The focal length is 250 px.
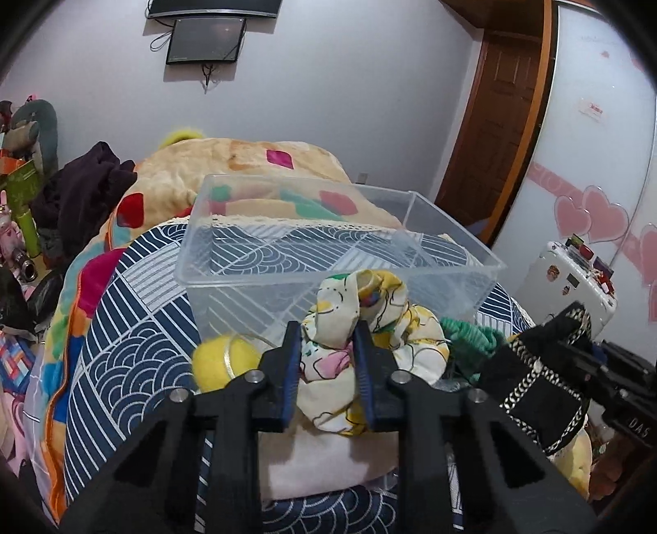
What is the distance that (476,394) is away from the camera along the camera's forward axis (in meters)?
0.065

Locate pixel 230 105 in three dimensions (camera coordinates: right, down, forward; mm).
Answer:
(-553, -903, 1137)

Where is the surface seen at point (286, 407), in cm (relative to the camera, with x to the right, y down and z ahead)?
(-1.3, 4.4, 6.9)

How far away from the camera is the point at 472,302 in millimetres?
212

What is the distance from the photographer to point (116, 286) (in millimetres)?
169

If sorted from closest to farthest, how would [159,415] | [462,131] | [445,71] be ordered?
[159,415] < [445,71] < [462,131]

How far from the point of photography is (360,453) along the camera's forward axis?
8.8 centimetres

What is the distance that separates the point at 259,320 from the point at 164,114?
148.4cm

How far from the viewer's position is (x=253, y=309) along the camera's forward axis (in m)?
0.127

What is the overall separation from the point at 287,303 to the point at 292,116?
1.539 m

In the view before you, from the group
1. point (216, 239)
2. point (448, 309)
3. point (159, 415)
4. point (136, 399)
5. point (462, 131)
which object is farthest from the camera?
point (462, 131)

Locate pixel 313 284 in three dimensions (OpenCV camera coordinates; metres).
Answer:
(-0.008, 0.009, 0.125)

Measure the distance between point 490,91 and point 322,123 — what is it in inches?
59.14

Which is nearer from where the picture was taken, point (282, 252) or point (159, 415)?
point (159, 415)

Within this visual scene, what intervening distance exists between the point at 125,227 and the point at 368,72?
64.97 inches

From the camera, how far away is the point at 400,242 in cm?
32.9

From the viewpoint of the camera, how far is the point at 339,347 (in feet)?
0.337

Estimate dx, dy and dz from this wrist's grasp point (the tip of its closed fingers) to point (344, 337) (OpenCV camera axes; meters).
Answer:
(0.007, -0.005, -0.028)

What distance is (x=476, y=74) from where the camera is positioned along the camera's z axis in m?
1.451

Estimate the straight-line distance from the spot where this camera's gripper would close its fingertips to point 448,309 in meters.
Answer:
0.128

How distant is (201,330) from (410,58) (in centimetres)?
206.3

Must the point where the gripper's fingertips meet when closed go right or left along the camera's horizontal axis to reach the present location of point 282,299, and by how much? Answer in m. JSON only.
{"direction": "left", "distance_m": 0.023}

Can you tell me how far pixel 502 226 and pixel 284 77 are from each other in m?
1.490

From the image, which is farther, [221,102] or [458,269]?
[221,102]

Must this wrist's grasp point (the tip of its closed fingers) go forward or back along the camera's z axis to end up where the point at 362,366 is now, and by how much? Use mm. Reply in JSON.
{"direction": "back", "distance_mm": 44}

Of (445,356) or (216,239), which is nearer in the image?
(445,356)

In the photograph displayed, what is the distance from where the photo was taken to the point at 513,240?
42.29 inches
